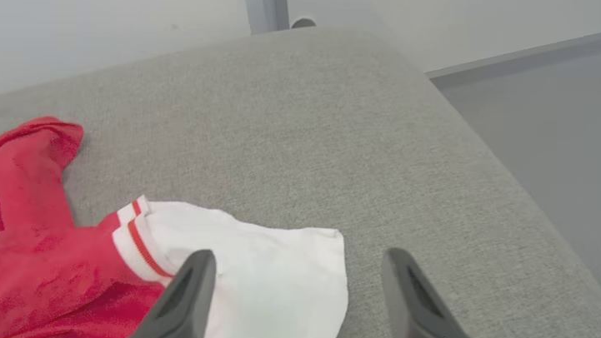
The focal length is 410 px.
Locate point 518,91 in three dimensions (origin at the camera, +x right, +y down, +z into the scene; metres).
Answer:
(0.399, -0.142, 0.770)

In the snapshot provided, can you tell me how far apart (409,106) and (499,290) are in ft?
0.536

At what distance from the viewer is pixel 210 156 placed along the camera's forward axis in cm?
30.2

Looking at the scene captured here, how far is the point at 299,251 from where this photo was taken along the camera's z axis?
218mm

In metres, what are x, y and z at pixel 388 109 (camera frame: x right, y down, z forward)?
(0.069, -0.047, 0.335)

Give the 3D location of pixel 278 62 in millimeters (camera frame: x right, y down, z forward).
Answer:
(-21, -101, 396)

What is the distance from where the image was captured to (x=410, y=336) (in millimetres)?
83

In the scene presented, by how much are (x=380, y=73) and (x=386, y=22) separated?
34.7 centimetres

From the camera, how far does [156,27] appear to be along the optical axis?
560 millimetres

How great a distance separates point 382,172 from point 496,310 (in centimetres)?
11.0

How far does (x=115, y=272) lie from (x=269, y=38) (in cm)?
31.1

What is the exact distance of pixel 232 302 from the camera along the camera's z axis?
0.192 m

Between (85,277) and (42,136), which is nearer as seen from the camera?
(85,277)

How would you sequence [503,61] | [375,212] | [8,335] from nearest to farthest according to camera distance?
[8,335], [375,212], [503,61]

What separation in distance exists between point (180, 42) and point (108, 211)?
1.233 feet

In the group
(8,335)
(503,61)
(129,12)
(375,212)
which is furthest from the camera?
(503,61)

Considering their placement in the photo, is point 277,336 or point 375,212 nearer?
point 277,336

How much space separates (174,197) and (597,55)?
2.925 feet

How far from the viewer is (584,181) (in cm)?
62.0

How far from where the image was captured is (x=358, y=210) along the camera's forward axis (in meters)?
0.262

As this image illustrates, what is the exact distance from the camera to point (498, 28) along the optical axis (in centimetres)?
76.4

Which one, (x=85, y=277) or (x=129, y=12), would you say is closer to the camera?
(x=85, y=277)

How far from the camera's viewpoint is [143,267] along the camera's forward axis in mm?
188
